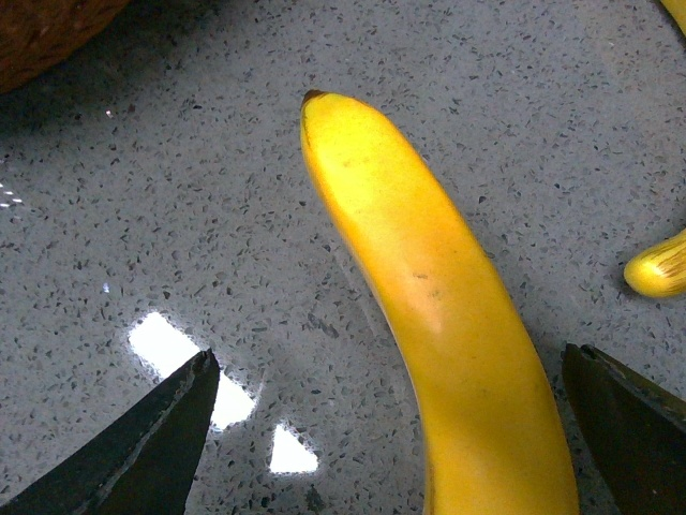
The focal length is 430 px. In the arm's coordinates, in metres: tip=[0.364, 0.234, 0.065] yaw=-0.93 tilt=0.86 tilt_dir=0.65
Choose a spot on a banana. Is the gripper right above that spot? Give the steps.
Banana: at (429, 290)
Where the gripper would land: (367, 373)
Error right in the picture ~ 0.013 m
Error up in the picture ~ 0.018 m
Picture right, in the arm's axes = (cos(yaw), sin(yaw)) = (cos(-0.93), sin(-0.93)) = (0.598, -0.802)
Picture up, in the arm's axes = (-sin(yaw), cos(yaw)) = (0.802, 0.598)
Move = error right * picture right + error up * picture up = 0.013 * (0.598, -0.802) + 0.018 * (0.802, 0.598) = (0.022, 0.000) m
New position = tip + move = (0.364, 0.234) + (0.022, 0.000) = (0.386, 0.234) m
Distance to move = sqrt(0.022**2 + 0.000**2) = 0.022 m
Lined up (within 0.02 m)? 0.022 >= 0.02, so no
